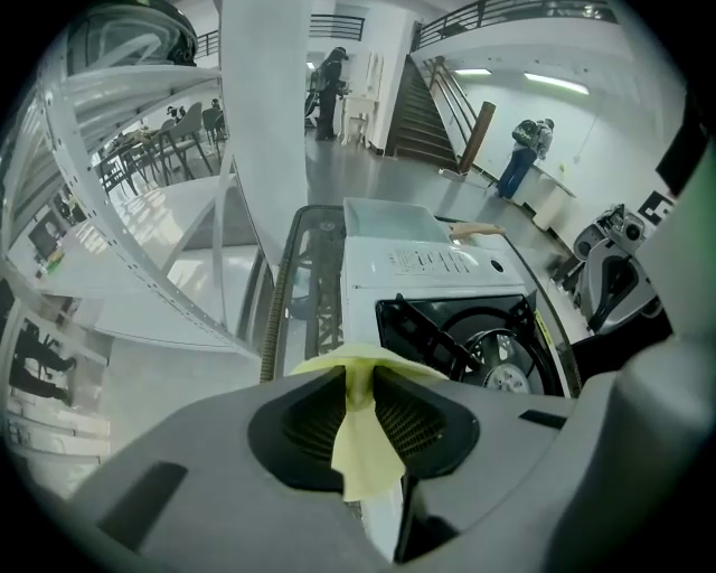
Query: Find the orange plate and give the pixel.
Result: not in the image
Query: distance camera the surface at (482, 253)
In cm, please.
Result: about 21.1 cm
